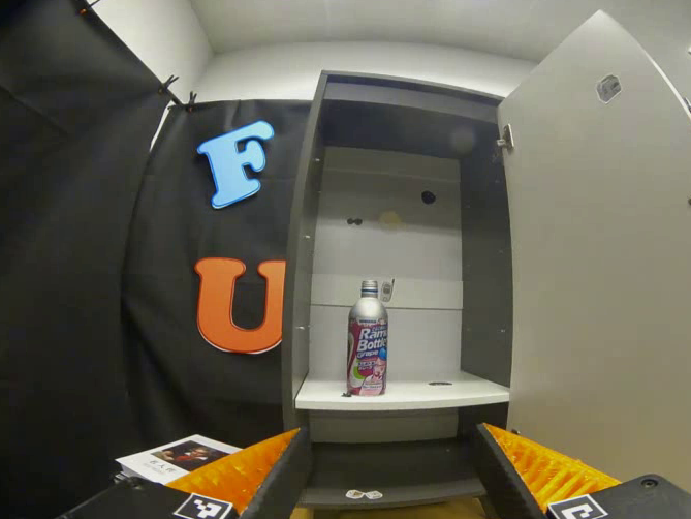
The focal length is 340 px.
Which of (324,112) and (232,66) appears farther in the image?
(232,66)

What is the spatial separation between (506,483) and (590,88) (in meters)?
0.473

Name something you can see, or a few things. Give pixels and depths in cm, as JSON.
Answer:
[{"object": "cabinet", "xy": [395, 251], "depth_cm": 73.1}, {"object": "drink bottle", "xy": [368, 341], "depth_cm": 47.1}]

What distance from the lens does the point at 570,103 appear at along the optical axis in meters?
0.330

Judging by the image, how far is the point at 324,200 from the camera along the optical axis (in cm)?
75.8

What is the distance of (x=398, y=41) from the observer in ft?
5.666

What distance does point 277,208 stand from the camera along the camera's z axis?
987 mm

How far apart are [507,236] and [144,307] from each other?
0.966 metres

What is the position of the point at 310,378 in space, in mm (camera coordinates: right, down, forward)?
(-76, 263, 610)

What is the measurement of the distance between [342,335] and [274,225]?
46.0 centimetres

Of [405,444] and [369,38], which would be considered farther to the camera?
[369,38]

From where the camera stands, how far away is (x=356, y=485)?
436 mm

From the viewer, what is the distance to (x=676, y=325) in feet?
0.565

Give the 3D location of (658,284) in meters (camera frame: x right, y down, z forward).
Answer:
(0.283, 0.019, 0.201)

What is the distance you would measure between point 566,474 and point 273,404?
86.4cm

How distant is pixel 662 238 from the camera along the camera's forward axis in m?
0.199

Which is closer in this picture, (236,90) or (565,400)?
(565,400)

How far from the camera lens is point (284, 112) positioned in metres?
1.134
